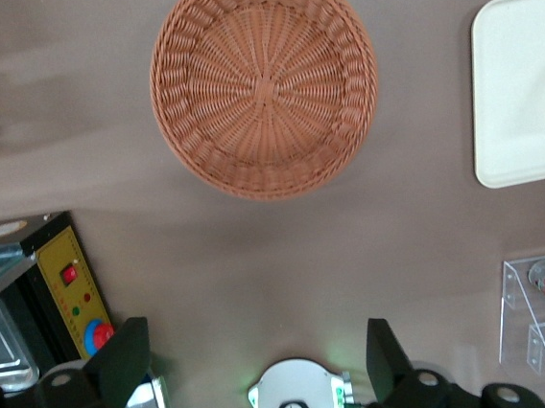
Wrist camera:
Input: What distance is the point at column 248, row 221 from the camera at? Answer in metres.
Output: Roughly 0.606 metres.
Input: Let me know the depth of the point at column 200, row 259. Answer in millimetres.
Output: About 634 millimetres from the camera.
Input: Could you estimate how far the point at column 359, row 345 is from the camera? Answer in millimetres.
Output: Its depth is about 691 millimetres.
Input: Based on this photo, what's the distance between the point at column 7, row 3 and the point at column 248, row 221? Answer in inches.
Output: Just about 17.2 inches.
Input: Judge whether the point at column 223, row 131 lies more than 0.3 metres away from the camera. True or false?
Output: True
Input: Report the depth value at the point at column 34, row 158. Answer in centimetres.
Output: Estimated at 57.9 centimetres.
